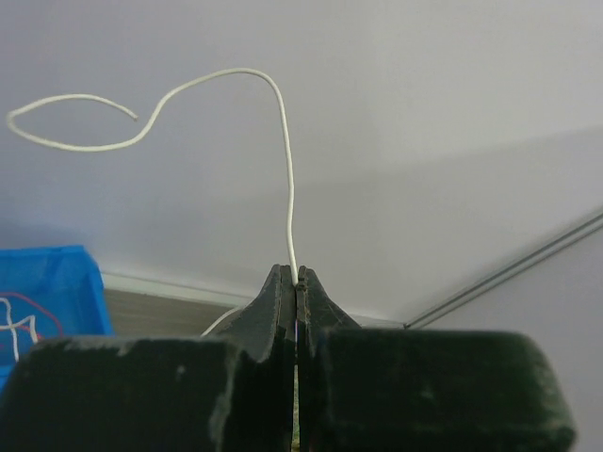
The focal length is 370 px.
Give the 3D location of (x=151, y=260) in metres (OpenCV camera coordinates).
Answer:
(-0.258, 0.055, 0.628)

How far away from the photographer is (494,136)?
1.832ft

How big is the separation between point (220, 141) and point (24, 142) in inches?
8.61

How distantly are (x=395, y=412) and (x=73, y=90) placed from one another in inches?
18.04

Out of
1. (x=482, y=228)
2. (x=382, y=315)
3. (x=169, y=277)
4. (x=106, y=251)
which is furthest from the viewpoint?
(x=382, y=315)

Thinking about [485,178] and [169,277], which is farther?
[169,277]

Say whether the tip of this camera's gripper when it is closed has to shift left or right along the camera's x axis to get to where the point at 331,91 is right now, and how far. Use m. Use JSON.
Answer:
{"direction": "right", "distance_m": 0.038}

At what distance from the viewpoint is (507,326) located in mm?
891

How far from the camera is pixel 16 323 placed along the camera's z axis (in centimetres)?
48.9

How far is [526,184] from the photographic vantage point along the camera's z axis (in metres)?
0.670

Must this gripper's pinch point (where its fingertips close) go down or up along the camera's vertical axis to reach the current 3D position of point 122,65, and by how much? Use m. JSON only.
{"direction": "up", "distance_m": 0.184}

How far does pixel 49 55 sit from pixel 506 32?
0.492 metres

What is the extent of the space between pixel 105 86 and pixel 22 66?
0.237ft

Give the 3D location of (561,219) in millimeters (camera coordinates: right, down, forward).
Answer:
(563, -18, 796)

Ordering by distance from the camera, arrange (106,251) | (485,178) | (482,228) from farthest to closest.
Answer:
(482,228)
(485,178)
(106,251)

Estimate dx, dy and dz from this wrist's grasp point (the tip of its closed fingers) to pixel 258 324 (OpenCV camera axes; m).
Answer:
(-0.007, 0.004, -0.064)

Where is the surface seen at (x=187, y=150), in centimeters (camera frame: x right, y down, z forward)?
(-14.6, -9.9, 46.9)

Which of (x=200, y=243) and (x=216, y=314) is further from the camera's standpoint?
(x=216, y=314)

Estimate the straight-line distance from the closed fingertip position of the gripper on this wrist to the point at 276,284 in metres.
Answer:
0.034

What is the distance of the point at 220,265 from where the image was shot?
679mm

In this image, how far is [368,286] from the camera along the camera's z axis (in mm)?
863

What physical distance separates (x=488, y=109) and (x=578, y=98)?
5.55 inches

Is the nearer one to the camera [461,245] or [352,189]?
[352,189]

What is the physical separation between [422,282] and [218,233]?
1.758ft

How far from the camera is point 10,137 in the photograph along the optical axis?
408mm

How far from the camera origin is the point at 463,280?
3.086 feet

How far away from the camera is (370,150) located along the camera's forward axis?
1.745ft
